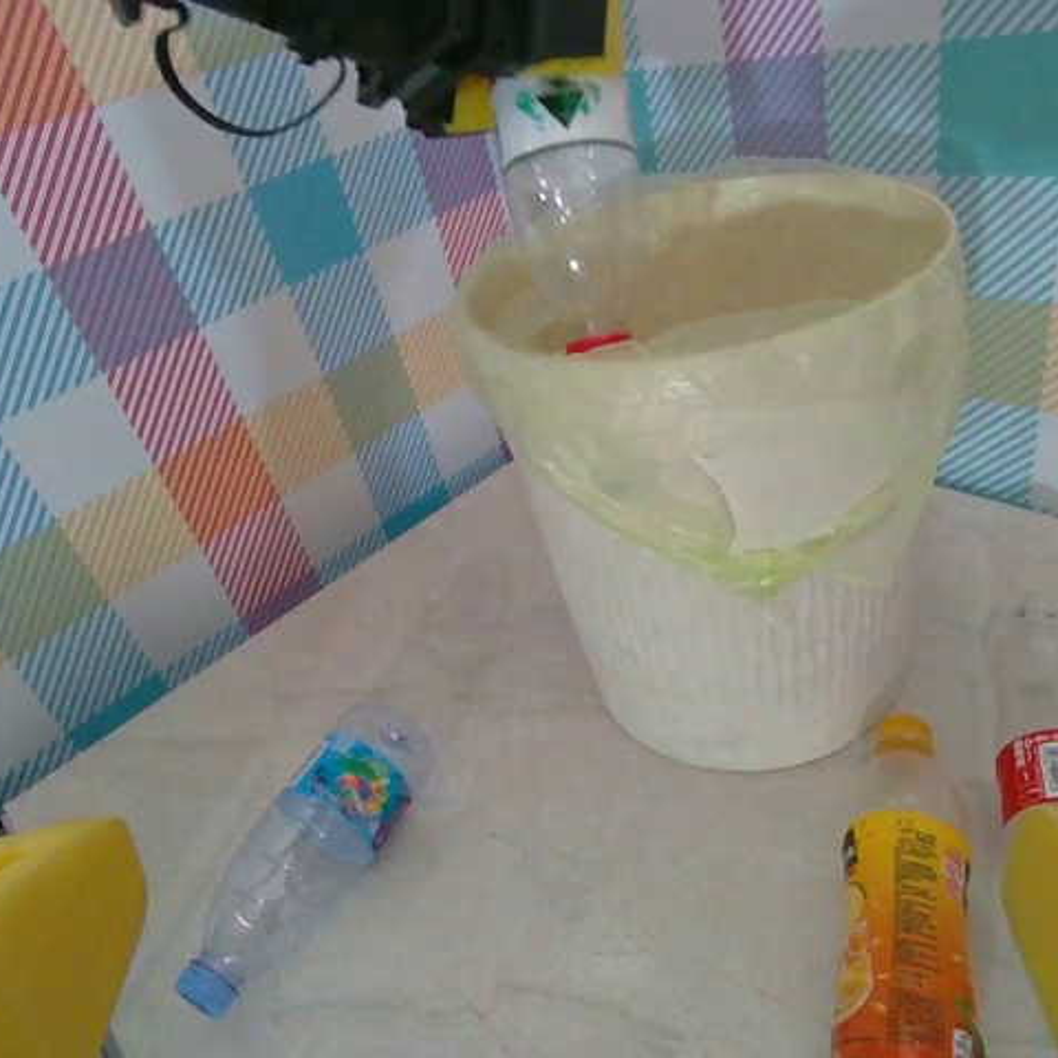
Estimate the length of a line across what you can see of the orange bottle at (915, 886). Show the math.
Actual span: about 5.5 cm
Edge pixels: (847, 886), (966, 886)
Apparent span = 966 - 847 = 119 px
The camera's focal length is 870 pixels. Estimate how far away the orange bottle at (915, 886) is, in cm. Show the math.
Distance = focal length * actual span / apparent span = 870 * 5.5 / 119 = 40.2 cm
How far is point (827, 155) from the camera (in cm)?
67.5
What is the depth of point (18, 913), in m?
0.075
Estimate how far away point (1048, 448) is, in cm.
67.3
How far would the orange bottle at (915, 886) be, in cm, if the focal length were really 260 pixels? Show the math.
Distance = focal length * actual span / apparent span = 260 * 5.5 / 119 = 12.0 cm
